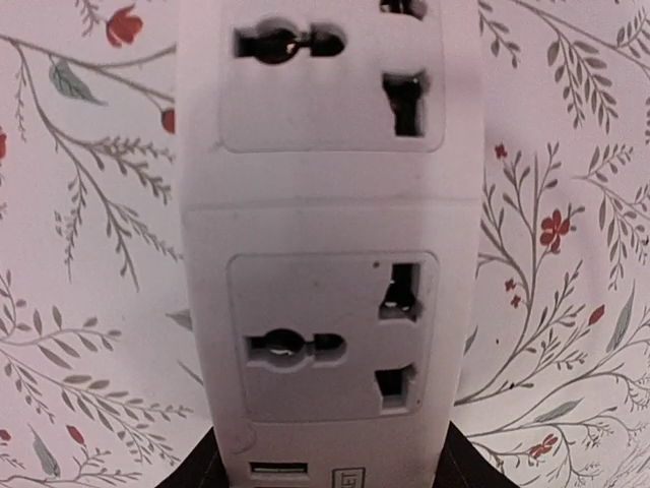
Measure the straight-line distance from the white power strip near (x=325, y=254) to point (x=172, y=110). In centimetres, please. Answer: about 5.3 cm
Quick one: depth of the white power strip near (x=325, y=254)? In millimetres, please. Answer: about 53 mm
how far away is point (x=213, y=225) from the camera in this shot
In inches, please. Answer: about 2.0 in
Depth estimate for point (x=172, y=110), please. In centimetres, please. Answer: about 7.3 cm
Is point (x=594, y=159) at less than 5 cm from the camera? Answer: nope
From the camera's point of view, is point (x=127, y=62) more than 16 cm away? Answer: nope
